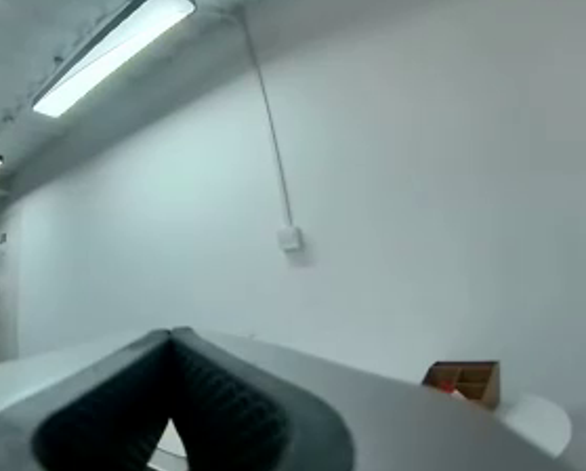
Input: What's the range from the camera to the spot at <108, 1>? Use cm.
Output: 113 cm from the camera.
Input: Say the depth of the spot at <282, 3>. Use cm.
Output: About 142 cm from the camera.
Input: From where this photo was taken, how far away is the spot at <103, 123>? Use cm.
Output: 201 cm from the camera.
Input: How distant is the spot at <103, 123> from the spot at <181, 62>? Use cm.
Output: Straight line: 87 cm.
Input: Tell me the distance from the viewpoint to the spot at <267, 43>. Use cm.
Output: 145 cm from the camera.
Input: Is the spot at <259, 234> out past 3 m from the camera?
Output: no
